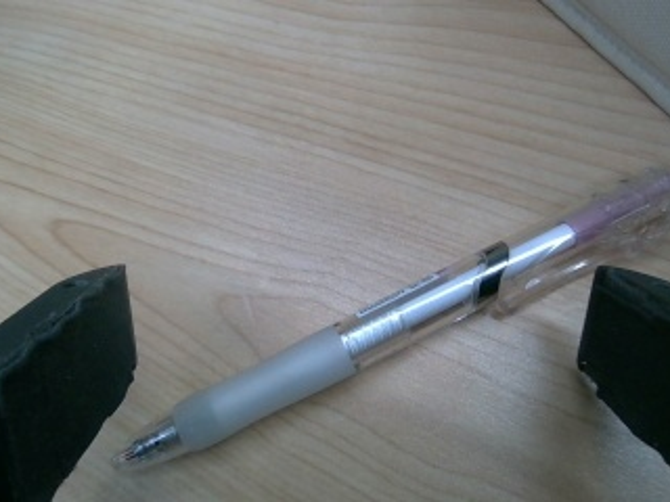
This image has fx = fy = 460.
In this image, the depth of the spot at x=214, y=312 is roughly 11.4 centimeters.
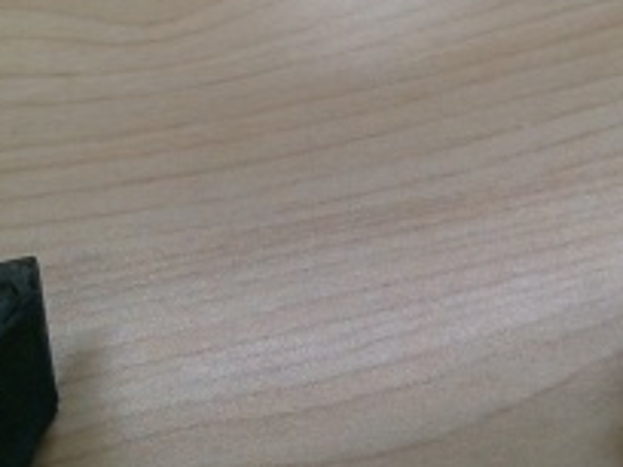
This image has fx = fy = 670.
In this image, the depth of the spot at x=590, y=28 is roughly 12.8 centimeters.
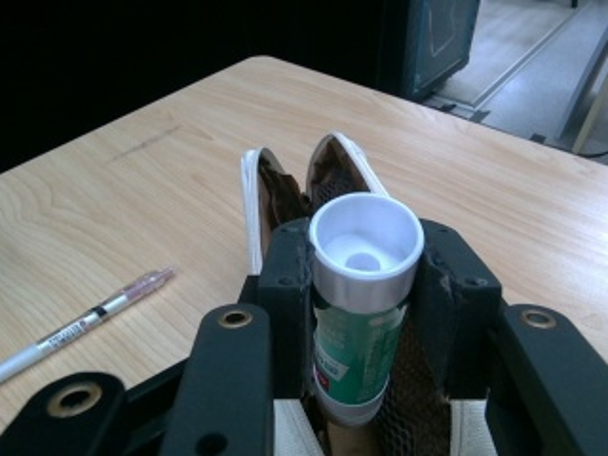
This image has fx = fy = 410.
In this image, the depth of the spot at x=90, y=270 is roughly 32.6 centimeters.
